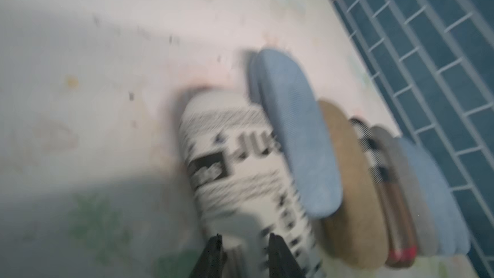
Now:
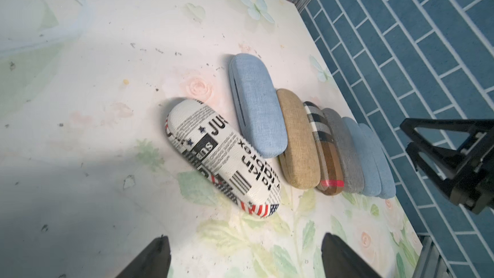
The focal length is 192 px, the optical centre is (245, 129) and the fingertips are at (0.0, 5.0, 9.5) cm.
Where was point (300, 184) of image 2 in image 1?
[364, 266]
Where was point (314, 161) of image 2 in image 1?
[379, 220]
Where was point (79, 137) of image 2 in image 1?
out of view
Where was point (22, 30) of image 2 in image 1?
out of view
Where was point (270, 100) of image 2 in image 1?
[315, 120]
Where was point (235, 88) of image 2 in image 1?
[260, 97]
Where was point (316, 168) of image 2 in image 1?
[382, 232]
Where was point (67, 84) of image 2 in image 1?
out of view
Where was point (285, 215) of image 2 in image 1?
out of view
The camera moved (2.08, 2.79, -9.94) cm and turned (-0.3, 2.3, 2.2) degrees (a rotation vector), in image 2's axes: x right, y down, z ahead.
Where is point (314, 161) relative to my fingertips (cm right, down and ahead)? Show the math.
Same point in image 1: (379, 220)
Lens distortion: small
With the camera's turn undone = (379, 220) rotated by (0.3, -2.3, -2.2) degrees = (371, 211)
Shift in x = 371 − 314 = 57 px
Pixels from centre = 371 − 245 = 126 px
Depth = (focal length × move right − pixels from centre × move ahead) ÷ shift = (192 × 2.08 − 126 × (-9.94)) ÷ 57 = (399.36 − (-1252.44)) ÷ 57 = 1651.8 ÷ 57 = 29.0 cm
Right of the camera ≈ 10.5 cm
Down from the camera ≈ 4.5 cm
Offset = (right, down, depth) − fingertips = (10.5, 4.5, 29.0) − (0.0, 5.0, 9.5) = (10.5, -0.5, 19.5) cm
Between the fingers? no
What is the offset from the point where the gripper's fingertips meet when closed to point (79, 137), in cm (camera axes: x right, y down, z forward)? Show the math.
Same point in image 1: out of view, so can't triangulate
Depth ≈ 17.2 cm
Right of the camera = (x − centre x) × depth ÷ focal length = (79 − 245) × 17.2 ÷ 192 = -14.9 cm
Down from the camera = (y − centre y) × depth ÷ focal length = (137 − 129) × 17.2 ÷ 192 = 0.7 cm
Offset = (right, down, depth) − fingertips = (-14.9, 0.7, 17.2) − (0.0, 5.0, 9.5) = (-14.9, -4.3, 7.7) cm
Between the fingers? no
